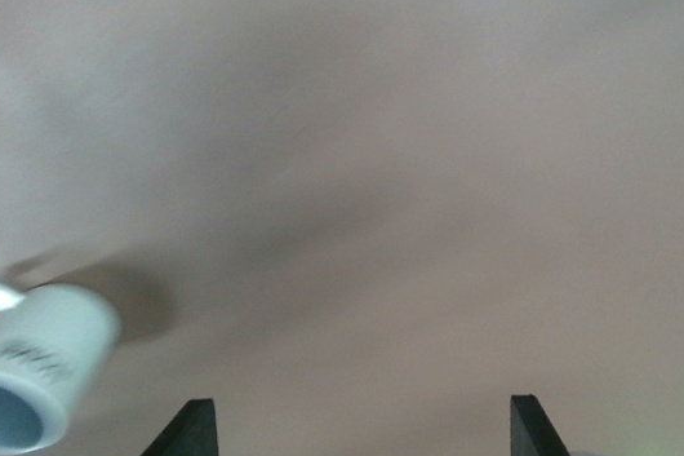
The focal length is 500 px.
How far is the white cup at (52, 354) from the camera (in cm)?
38.7
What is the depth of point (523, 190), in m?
0.36
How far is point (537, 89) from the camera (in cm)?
32.8
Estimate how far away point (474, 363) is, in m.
0.45
